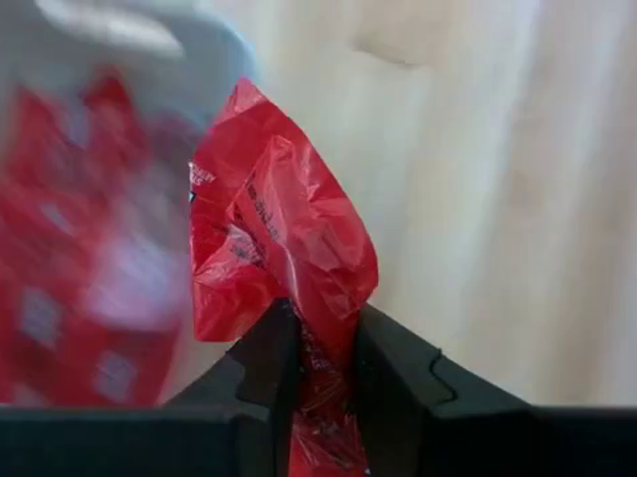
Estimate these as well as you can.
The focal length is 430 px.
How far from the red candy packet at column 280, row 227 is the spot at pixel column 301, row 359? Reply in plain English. Taking depth into account, the spot at pixel column 301, row 359 and the red candy packet at column 280, row 227 are 2.8 cm apart.
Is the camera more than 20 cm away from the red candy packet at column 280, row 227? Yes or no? no
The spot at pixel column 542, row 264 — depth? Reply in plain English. Judging by eye, the spot at pixel column 542, row 264 is 23.4 cm from the camera.
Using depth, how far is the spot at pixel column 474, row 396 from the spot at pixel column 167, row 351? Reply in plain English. The estimated distance from the spot at pixel column 167, row 351 to the spot at pixel column 474, row 396 is 16.3 cm.
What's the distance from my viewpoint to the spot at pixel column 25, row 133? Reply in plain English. The spot at pixel column 25, row 133 is at a depth of 19.3 cm.
